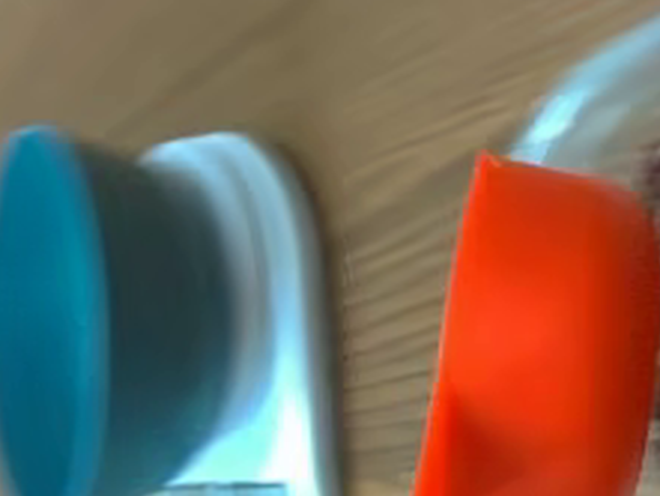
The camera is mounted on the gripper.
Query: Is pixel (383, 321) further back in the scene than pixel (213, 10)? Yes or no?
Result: no
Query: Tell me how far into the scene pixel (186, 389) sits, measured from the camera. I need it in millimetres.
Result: 374
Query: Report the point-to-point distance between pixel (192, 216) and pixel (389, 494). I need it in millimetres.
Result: 136
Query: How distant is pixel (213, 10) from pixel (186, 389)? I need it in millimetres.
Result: 225
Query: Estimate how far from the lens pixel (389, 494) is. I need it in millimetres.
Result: 372
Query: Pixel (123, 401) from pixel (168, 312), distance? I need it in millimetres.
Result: 37
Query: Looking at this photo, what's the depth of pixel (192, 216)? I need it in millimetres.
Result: 399
